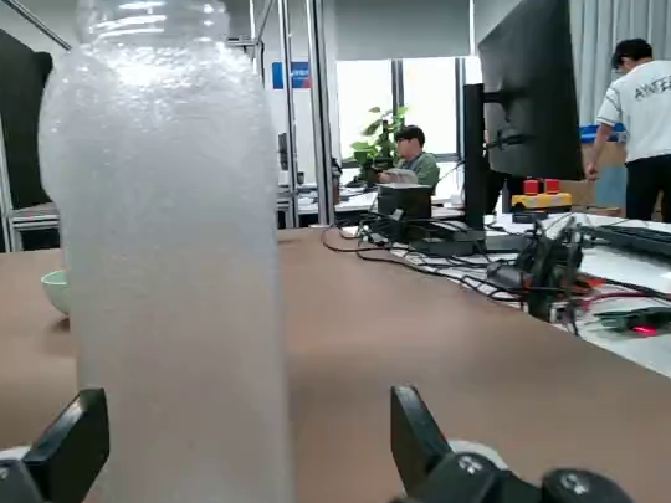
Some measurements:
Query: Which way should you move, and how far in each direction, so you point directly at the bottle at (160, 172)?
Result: 29 millimetres left, 71 millimetres up
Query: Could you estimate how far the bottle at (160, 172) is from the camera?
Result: 152 millimetres
